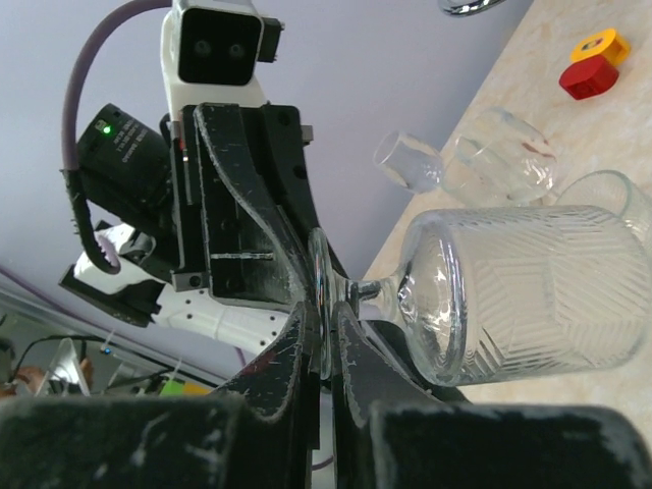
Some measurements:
measured distance point (x=612, y=86) to point (x=278, y=156) (centimeters) = 51.2
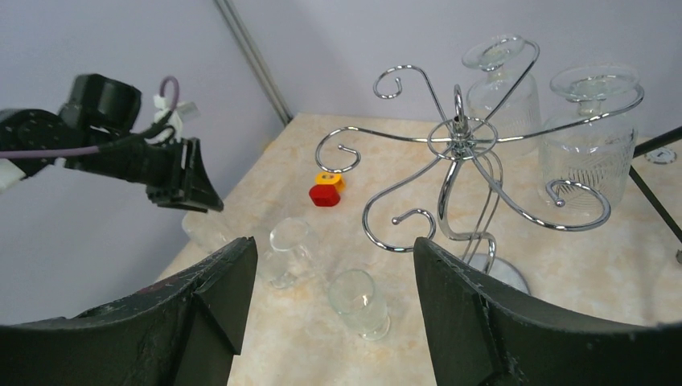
measured distance point (x=252, y=181) to point (x=417, y=197) (centimeters) = 44.4
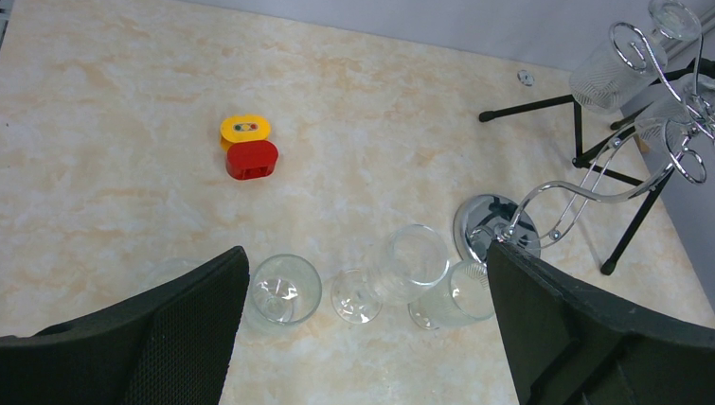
measured distance point (x=217, y=114) to point (x=523, y=163) (centimeters) = 51.5
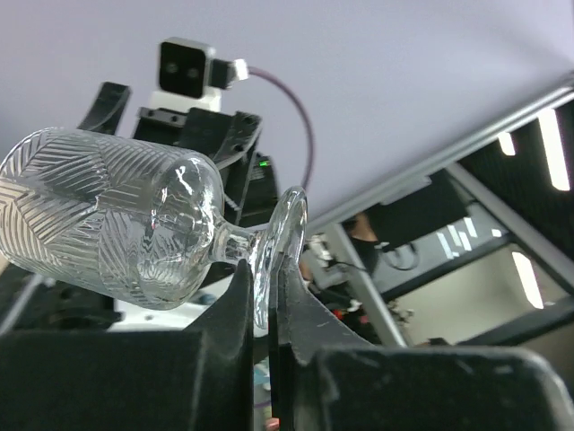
measured distance point (x=161, y=157) to point (x=344, y=129) (centimeters) = 61.6
